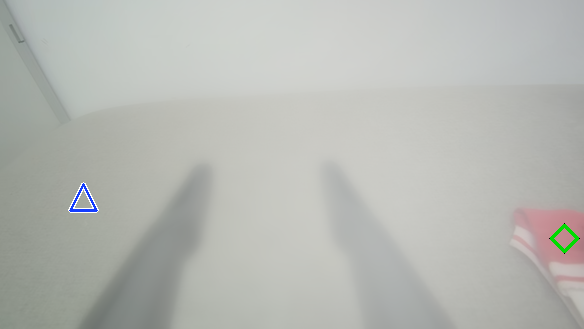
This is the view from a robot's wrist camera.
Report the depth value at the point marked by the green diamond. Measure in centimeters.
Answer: 16.8 centimeters
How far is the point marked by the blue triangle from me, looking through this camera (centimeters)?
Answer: 24.5 centimeters
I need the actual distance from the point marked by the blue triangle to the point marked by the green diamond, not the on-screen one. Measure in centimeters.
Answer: 37.0 centimeters
